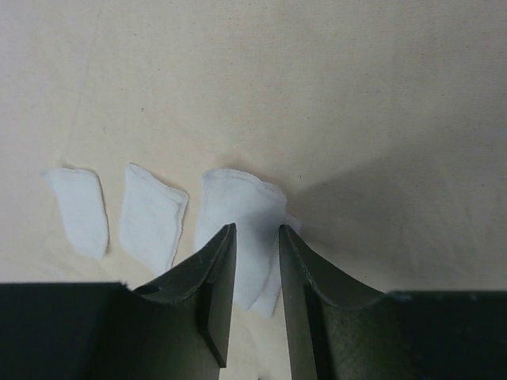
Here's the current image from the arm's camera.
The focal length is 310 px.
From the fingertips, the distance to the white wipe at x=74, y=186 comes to 0.156 m.
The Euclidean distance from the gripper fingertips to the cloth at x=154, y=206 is 0.078 m.
